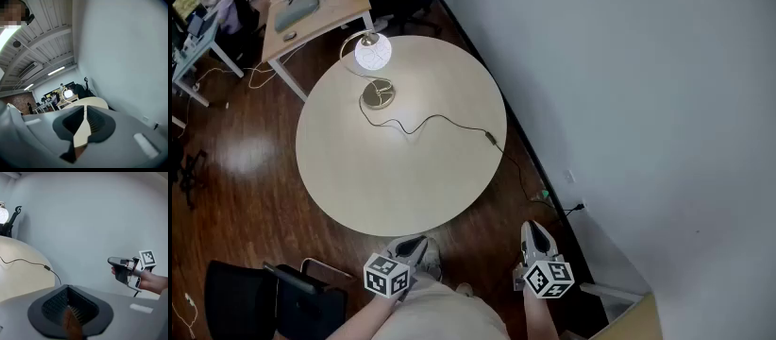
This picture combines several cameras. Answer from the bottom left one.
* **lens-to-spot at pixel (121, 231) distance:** 0.806 m.
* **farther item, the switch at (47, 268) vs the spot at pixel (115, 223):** The spot at pixel (115, 223).
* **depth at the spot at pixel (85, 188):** 0.796 m.
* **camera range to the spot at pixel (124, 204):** 0.749 m.
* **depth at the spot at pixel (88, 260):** 0.930 m.
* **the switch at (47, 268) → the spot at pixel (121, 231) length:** 0.916 m.
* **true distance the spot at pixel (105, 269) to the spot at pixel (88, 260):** 0.246 m.
